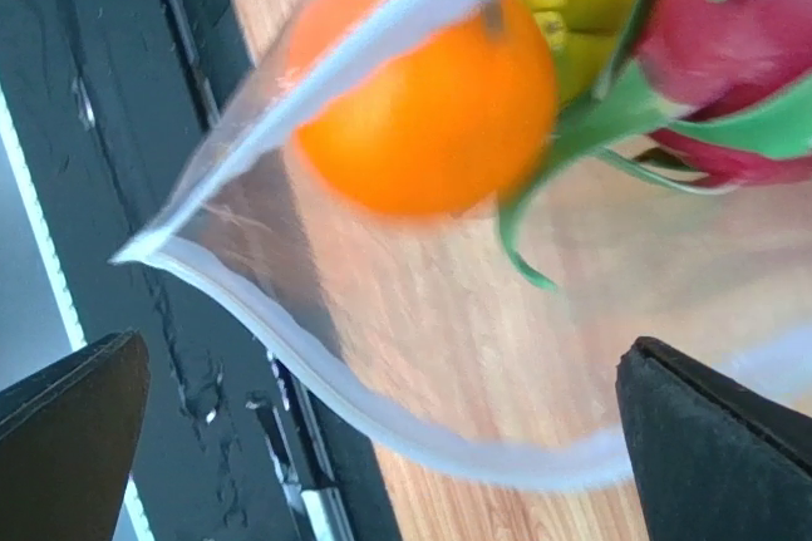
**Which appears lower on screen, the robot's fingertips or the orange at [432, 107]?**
the robot's fingertips

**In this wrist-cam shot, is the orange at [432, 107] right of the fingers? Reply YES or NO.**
YES

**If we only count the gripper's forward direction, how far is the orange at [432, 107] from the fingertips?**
7.9 centimeters

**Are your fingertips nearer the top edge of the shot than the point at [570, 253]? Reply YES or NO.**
NO

